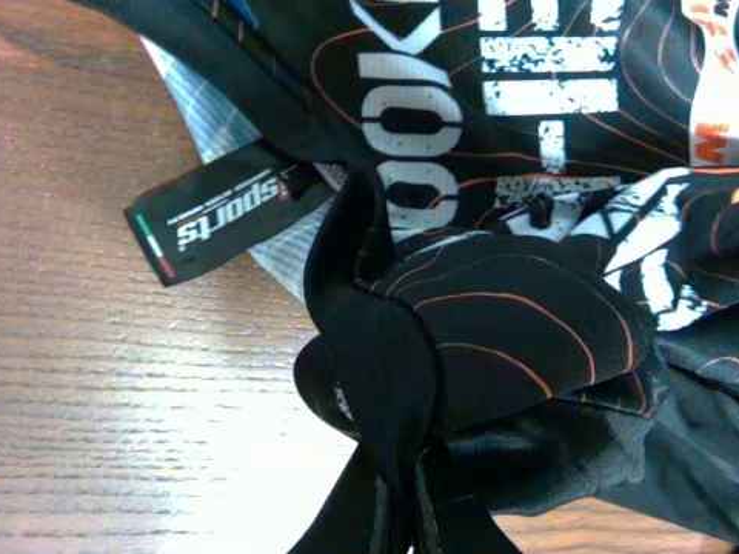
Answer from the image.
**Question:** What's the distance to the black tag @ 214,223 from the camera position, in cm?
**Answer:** 14.4

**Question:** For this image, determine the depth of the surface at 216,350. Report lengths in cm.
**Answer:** 15.7

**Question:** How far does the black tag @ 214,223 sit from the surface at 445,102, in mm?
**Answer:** 74

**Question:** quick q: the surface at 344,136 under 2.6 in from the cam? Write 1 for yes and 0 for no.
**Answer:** 0

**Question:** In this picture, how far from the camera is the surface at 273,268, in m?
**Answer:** 0.153

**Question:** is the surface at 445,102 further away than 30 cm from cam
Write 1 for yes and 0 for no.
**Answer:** 0

